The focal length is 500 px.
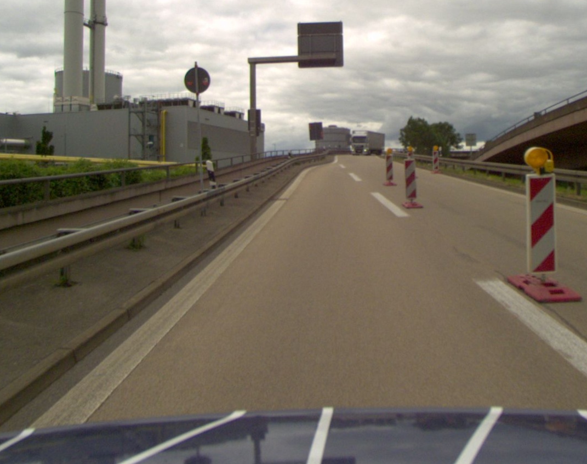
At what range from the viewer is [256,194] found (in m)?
17.3

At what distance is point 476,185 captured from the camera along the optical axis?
65.2 ft

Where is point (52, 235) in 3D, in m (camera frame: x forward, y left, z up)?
(7.19, 3.27, -0.01)

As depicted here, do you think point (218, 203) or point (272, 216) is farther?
point (272, 216)

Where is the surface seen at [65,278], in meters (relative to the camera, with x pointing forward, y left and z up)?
(5.12, 2.18, -0.42)

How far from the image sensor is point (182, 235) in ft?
31.9

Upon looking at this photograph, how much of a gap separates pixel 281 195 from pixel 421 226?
846 cm

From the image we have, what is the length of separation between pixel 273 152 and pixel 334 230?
21.7 meters

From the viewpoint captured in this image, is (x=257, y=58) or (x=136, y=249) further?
(x=257, y=58)

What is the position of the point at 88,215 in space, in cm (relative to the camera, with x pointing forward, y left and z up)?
(791, 309, 29)

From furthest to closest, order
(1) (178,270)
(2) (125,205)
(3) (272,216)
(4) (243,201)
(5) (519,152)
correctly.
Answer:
(5) (519,152) > (4) (243,201) > (3) (272,216) > (2) (125,205) > (1) (178,270)

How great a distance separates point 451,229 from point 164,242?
18.3 ft

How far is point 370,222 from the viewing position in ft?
38.2

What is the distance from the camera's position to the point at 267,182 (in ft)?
72.5

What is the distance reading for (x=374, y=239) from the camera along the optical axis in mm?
9460

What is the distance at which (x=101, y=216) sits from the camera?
28.1ft

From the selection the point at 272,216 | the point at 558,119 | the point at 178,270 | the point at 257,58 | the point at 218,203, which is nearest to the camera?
the point at 178,270

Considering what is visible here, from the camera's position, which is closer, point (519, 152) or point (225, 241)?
point (225, 241)

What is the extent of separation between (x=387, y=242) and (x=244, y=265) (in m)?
2.82

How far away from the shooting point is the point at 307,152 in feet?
142

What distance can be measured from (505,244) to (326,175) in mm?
19443

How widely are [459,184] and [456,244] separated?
506 inches

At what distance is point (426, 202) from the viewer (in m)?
15.0
